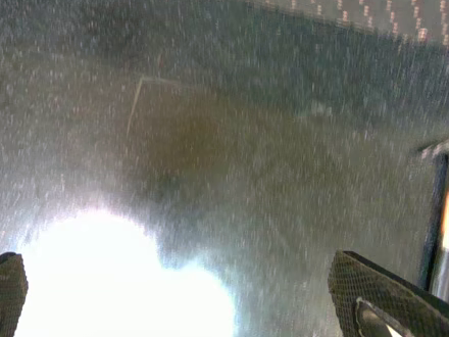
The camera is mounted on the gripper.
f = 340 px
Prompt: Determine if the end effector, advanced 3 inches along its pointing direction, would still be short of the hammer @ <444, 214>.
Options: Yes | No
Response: Yes

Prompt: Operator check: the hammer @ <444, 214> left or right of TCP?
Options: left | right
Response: right

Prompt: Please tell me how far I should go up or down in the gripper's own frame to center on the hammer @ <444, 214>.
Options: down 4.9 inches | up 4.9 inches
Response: down 4.9 inches

